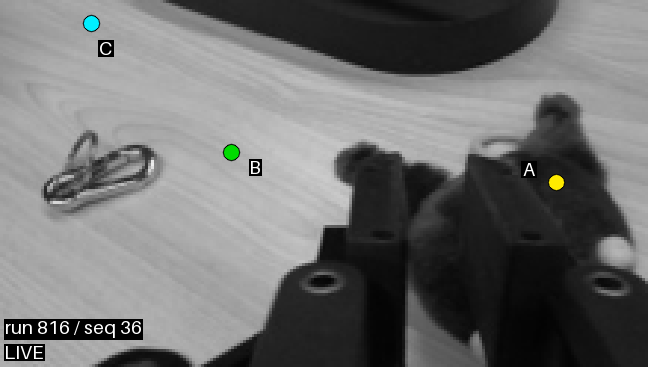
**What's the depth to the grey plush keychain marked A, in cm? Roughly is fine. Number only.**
16

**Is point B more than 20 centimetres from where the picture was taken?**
Yes.

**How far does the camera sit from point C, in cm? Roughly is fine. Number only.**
34

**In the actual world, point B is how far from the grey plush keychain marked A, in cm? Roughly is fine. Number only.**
15

